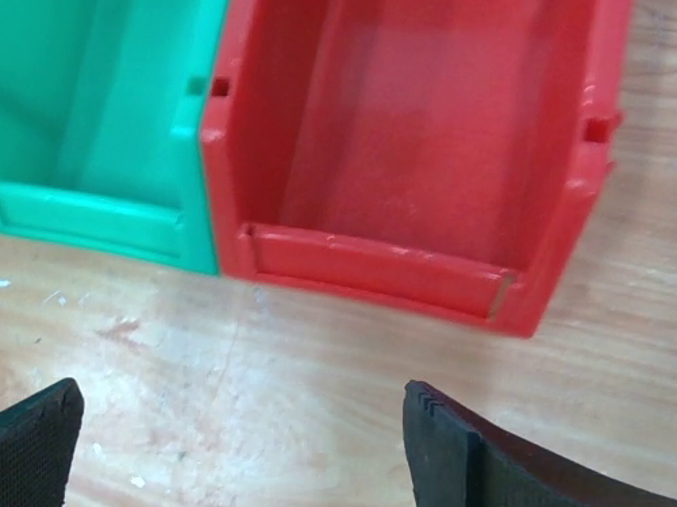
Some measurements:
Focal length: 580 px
How far is the green bin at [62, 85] displaced sideways from the gripper fingers? [meters]
Answer:
Left by 0.095 m.
how far away is the green bin from the camera in this shot
[meters]
Answer:
0.284 m.
